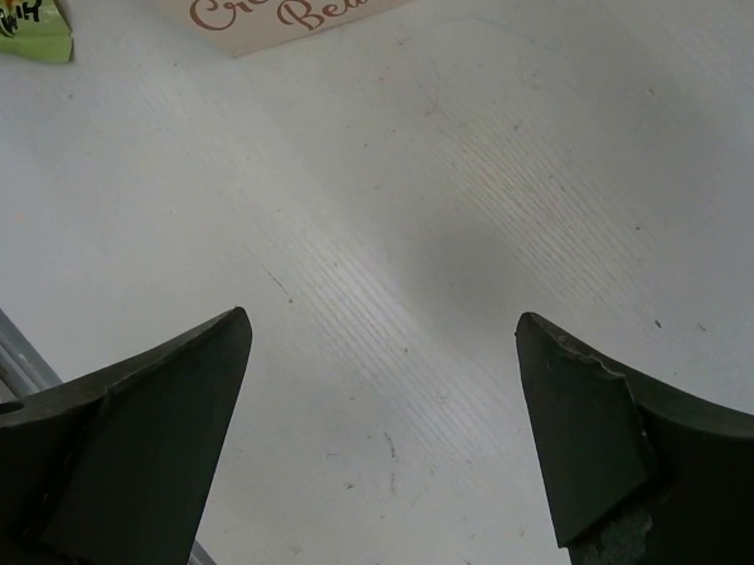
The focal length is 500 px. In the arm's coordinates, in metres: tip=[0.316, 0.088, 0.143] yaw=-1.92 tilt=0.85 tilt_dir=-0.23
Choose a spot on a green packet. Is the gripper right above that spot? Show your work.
Green packet: pixel (32, 27)
Going straight down, the gripper lands at: (423, 287)
Offset right in the picture ≈ -0.231 m
Offset up in the picture ≈ 0.149 m
Picture right, in the arm's axes = (cos(yaw), sin(yaw)) = (cos(-1.92), sin(-1.92)) = (-0.342, -0.940)
Picture up, in the arm's axes = (-sin(yaw), cos(yaw)) = (0.940, -0.342)
Move = offset right × picture right + offset up × picture up = -0.231 × (-0.342, -0.940) + 0.149 × (0.940, -0.342) = (0.219, 0.166) m
Goal = tip + move = (0.316, 0.088) + (0.219, 0.166) = (0.535, 0.254) m
Length of the move = √(0.219² + 0.166²) = 0.275 m
Lined up (within 0.02 m)? 0.275 ≥ 0.02, so no
